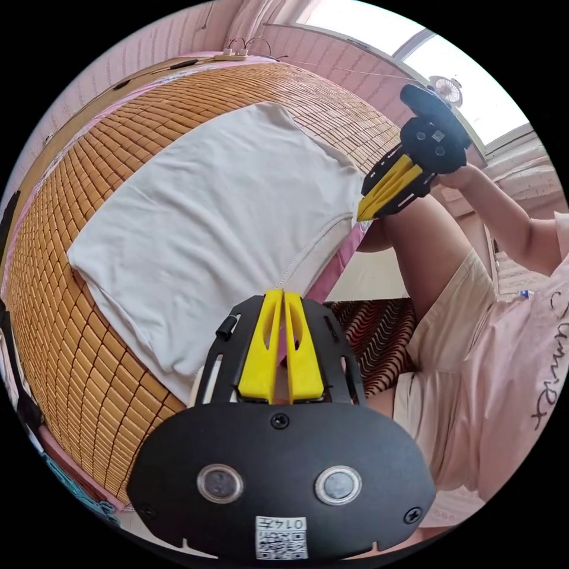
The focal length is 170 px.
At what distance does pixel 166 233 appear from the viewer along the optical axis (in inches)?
7.04

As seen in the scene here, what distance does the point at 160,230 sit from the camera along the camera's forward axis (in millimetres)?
177

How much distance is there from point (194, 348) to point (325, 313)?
16.4 centimetres

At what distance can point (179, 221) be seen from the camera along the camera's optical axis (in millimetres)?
185

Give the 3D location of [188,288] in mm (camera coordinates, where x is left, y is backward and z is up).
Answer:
(118, -183, 1)

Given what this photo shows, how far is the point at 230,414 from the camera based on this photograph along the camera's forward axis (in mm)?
47

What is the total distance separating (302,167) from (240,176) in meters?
0.114

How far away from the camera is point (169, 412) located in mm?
154

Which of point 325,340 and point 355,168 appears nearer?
point 325,340

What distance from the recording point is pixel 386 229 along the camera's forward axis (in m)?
0.369

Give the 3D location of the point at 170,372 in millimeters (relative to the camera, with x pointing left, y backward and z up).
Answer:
(145, -165, -103)

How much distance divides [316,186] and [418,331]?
1.079ft

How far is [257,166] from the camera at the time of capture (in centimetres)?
22.6

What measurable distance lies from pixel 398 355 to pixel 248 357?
0.333m

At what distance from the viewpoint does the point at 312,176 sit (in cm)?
25.4

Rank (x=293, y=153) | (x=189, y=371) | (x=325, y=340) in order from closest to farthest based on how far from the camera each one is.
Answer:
1. (x=325, y=340)
2. (x=189, y=371)
3. (x=293, y=153)

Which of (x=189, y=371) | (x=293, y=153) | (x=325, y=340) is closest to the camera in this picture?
(x=325, y=340)

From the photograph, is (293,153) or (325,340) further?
(293,153)

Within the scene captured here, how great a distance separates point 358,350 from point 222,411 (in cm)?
37.7

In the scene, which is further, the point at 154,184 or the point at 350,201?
the point at 350,201

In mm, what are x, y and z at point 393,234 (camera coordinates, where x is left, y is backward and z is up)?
(-262, -348, 136)

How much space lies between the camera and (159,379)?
0.155 meters

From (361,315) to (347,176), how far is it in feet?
1.134
